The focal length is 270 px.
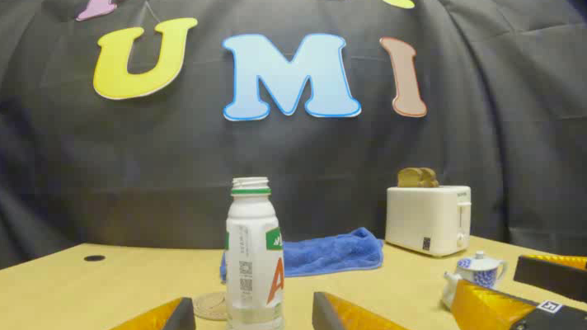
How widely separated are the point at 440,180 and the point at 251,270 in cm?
77.5

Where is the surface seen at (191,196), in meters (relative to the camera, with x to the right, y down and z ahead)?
(-0.258, 0.091, 0.628)

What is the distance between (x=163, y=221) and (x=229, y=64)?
527 millimetres

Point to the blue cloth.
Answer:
[331, 252]

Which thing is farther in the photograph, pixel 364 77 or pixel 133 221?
pixel 364 77

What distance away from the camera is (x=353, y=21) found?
0.799 m

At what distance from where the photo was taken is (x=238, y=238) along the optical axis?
22.7 cm

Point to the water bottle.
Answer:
[255,263]

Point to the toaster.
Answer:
[428, 217]

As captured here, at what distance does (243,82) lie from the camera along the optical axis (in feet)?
2.234

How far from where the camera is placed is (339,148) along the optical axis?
0.713 meters

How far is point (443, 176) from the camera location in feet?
2.584

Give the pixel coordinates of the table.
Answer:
(47, 295)

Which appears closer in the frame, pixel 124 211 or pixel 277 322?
pixel 277 322

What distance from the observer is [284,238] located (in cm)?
65.9

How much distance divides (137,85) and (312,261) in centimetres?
69.6

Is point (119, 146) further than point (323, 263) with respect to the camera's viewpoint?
Yes

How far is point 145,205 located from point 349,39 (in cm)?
85.6

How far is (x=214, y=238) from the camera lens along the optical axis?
63.1 cm

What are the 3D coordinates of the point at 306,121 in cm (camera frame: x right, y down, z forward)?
(3.7, -13.2, 70.3)

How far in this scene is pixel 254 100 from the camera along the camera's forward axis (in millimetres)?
680
